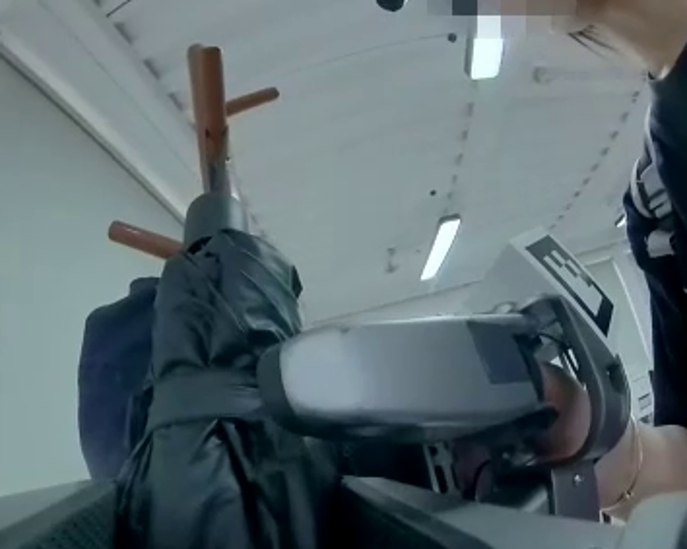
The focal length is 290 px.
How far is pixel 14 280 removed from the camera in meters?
0.51

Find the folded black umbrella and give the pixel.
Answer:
(226, 485)

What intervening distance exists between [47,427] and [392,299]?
4652 mm

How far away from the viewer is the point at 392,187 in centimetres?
268.9

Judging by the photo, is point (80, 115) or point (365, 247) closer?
point (80, 115)

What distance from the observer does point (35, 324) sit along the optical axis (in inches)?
21.64

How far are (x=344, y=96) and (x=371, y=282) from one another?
2602 millimetres

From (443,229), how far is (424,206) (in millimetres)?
428

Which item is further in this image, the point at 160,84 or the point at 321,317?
the point at 321,317

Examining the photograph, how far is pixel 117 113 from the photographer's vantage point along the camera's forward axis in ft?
3.68

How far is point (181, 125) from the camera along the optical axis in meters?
1.48

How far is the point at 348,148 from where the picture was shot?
2.19 meters

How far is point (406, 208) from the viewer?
297.5 centimetres

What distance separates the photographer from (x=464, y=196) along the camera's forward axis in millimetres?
3058

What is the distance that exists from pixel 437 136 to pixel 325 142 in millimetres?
900

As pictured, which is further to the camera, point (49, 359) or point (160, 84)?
point (160, 84)

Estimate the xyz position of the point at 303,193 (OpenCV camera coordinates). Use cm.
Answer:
(-29.9, -66.5, 241.6)

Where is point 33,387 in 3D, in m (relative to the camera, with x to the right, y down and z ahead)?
(-0.854, 0.286, 0.473)
